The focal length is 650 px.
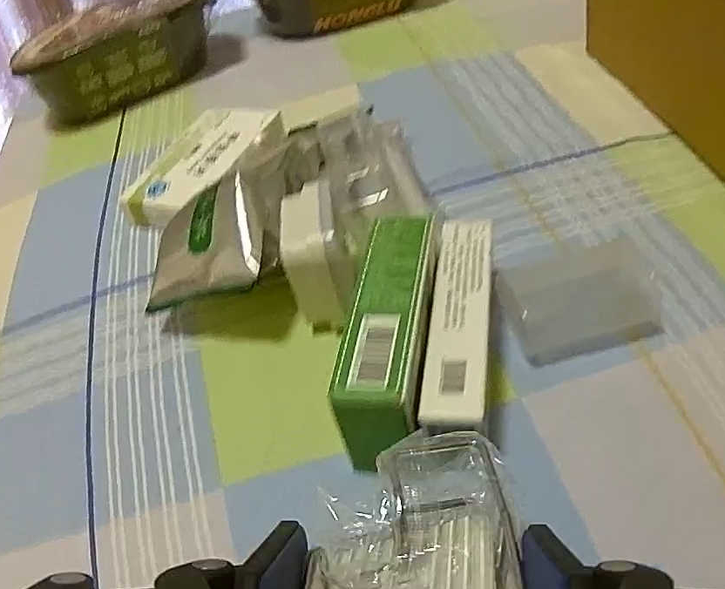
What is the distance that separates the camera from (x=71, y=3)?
1.360 metres

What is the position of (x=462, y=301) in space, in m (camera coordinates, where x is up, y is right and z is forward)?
(-0.003, 0.046, 0.302)

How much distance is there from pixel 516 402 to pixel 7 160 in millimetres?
556

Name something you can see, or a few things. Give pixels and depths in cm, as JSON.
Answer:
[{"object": "green rectangular carton", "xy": [383, 329], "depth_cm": 27.3}, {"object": "silver foil pouch", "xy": [209, 242], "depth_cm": 35.5}, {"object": "white rectangular carton", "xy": [457, 321], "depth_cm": 29.3}, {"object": "frosted translucent plastic case", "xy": [575, 308], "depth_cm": 33.1}]

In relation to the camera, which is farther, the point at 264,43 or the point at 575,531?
the point at 264,43

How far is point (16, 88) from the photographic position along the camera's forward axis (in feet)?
4.681

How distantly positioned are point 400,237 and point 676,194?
0.210 m

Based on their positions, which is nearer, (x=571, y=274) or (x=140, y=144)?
(x=571, y=274)

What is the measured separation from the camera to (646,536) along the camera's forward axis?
0.796 feet

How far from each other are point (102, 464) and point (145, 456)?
1.03 inches

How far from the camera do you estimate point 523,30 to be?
0.594m

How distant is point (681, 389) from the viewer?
291 millimetres

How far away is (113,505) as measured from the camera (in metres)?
0.298

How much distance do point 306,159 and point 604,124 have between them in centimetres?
24.2

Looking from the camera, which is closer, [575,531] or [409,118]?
[575,531]

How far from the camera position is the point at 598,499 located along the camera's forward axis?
0.259 metres

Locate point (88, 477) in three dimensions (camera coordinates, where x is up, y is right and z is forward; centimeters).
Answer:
(-9.2, -14.7, 31.3)

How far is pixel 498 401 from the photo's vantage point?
0.305m
